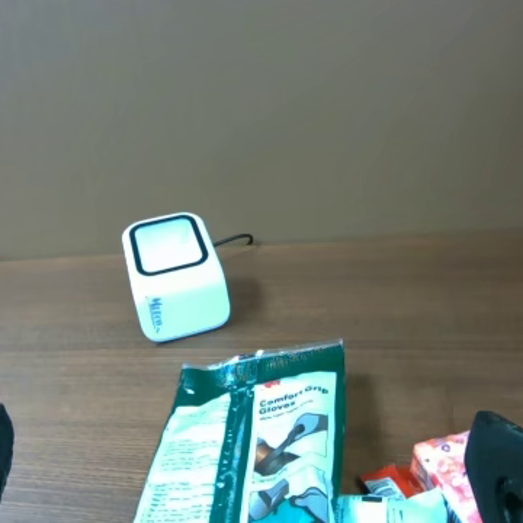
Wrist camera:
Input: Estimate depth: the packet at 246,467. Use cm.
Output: 28.5
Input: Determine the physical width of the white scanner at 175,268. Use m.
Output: 0.088
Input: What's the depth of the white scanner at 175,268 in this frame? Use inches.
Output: 18.2
